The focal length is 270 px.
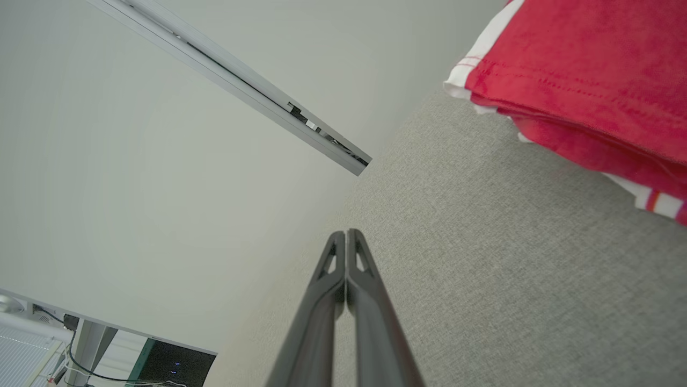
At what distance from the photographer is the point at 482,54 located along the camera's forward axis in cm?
14.2

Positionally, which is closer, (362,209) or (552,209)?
(552,209)

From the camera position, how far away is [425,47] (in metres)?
0.52

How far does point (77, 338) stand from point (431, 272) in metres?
1.27

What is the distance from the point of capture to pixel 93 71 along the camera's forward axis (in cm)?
44.5

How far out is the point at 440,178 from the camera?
231 millimetres

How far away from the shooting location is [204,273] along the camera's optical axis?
0.72 meters

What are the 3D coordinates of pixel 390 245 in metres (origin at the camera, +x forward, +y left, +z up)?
(0.240, -0.045, -0.048)

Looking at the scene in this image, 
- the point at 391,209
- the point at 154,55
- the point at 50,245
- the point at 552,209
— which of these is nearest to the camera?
the point at 552,209

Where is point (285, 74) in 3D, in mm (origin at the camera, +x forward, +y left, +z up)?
(507, 110, 232)

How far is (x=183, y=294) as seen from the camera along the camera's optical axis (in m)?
0.75

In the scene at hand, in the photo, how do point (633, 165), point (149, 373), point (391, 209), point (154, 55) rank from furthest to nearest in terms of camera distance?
point (149, 373) > point (154, 55) > point (391, 209) > point (633, 165)

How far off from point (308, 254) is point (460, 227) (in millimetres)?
253

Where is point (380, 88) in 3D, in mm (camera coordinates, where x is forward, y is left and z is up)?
(556, -84, 224)

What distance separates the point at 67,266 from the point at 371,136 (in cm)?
84.9

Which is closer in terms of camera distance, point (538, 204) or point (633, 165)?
point (633, 165)

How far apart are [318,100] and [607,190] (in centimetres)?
49.7

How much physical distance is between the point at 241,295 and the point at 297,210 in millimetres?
351

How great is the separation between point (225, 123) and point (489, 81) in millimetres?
513

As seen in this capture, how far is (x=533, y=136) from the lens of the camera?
0.13 metres

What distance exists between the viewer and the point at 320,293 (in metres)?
0.07

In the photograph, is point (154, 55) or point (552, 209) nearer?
point (552, 209)

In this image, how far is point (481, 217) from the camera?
0.18m
